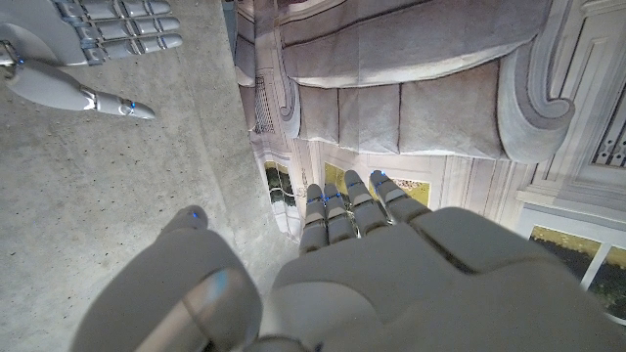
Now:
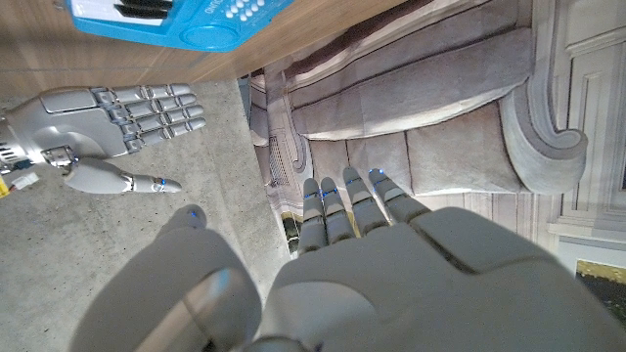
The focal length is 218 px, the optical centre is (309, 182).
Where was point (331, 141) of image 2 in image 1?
[322, 88]
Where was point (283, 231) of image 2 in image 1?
[265, 180]
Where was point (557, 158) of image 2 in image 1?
[541, 128]
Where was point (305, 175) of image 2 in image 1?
[292, 124]
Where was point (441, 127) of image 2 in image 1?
[438, 83]
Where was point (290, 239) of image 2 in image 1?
[272, 189]
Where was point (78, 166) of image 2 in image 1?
[24, 69]
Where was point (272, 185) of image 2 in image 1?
[256, 131]
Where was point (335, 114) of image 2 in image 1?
[330, 58]
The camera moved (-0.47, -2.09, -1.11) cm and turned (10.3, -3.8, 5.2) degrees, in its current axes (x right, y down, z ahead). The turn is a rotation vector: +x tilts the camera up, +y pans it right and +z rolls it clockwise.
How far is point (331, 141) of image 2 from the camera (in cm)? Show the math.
Same point in image 1: (322, 88)
Lens distortion: small, but non-square pixels can throw off triangulation
Depth by eye ~ 70.7 cm
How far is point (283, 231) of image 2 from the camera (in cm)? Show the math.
Same point in image 1: (265, 180)
Lens distortion: small
With the camera's turn undone = (265, 180) rotated by (-10.3, 3.8, -5.2) degrees = (281, 223)
Parallax in y = 223 - 231 = -8 px, too small to triangulate
Depth by eye ~ 100.9 cm
